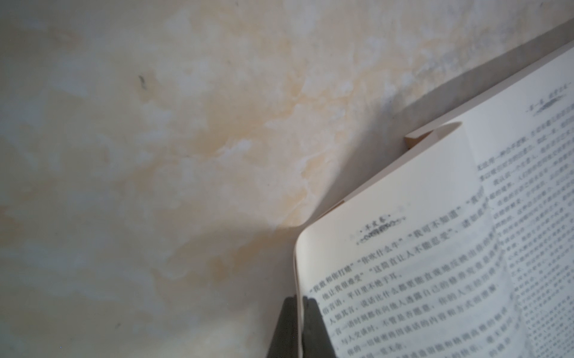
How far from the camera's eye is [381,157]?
10.1cm

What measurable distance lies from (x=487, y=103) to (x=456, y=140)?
1.34 inches

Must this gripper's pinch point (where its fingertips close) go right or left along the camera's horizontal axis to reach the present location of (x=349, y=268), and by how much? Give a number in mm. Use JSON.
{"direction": "right", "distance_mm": 27}

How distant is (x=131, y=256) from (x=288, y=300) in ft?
0.226

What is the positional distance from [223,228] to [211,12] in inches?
3.21

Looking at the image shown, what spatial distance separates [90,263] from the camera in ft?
0.267

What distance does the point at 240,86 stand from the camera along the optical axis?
82 millimetres

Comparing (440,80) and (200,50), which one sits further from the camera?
(440,80)

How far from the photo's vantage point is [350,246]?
9.0cm

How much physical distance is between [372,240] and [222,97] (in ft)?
0.281

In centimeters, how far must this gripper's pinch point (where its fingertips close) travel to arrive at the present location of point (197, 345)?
5.1

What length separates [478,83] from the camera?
0.347ft

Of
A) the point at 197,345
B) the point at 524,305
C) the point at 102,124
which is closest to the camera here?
the point at 102,124

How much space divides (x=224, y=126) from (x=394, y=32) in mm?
87

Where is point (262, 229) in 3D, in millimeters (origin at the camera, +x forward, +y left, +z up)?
(95, 12, -21)

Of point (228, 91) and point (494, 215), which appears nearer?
point (228, 91)

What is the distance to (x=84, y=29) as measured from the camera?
0.069 meters

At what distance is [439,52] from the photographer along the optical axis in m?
0.098

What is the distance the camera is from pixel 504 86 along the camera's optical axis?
104mm

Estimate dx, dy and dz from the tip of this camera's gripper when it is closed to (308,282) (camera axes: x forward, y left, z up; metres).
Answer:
(-0.002, -0.009, 0.006)

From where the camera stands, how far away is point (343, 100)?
0.092 metres

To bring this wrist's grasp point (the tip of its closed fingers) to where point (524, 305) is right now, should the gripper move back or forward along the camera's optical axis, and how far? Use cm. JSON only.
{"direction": "forward", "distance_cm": 2.5}

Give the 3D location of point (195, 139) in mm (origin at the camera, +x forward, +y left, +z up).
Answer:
(82, 39, 16)

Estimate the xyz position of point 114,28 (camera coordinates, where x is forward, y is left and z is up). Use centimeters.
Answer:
(7.1, 6.2, 5.1)

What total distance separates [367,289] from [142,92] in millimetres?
121

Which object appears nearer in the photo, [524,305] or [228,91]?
[228,91]

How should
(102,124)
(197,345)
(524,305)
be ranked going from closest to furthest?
(102,124)
(197,345)
(524,305)
